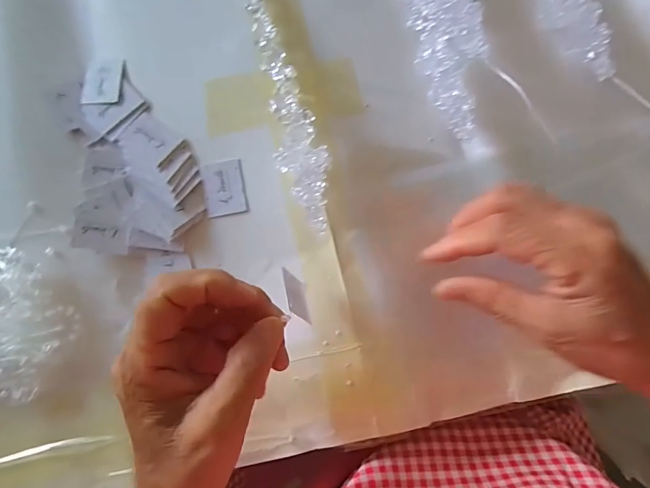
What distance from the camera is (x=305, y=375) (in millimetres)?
280

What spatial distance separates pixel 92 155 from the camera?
0.31 m

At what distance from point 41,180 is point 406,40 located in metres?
0.30

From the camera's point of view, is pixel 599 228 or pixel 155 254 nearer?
pixel 599 228

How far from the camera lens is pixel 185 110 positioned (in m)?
0.31

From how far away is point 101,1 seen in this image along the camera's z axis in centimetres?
34.2

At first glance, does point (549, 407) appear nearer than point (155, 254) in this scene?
No

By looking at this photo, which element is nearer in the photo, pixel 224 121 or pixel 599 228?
pixel 599 228

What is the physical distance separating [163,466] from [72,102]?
0.953 feet

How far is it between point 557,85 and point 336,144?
0.17m

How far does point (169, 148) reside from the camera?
1.007 feet

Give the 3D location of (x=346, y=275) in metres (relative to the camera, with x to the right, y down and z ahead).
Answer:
(0.015, 0.022, 0.283)

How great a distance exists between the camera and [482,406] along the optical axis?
0.28m

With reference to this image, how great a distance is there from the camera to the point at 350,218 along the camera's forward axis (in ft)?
0.94

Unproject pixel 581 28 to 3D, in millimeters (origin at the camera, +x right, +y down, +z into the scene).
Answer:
(188, -158, 291)

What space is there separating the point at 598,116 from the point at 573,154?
3.3 centimetres

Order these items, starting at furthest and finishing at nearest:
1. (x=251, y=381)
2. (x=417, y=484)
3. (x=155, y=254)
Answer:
(x=155, y=254) → (x=417, y=484) → (x=251, y=381)

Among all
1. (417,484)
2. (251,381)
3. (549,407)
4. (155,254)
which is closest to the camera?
(251,381)

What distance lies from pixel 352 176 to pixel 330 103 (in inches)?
2.32

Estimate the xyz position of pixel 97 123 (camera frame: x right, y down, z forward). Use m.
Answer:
(-0.181, -0.096, 0.317)

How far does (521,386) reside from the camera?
0.917ft

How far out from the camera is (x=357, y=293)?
0.28m

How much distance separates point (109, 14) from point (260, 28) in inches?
5.70
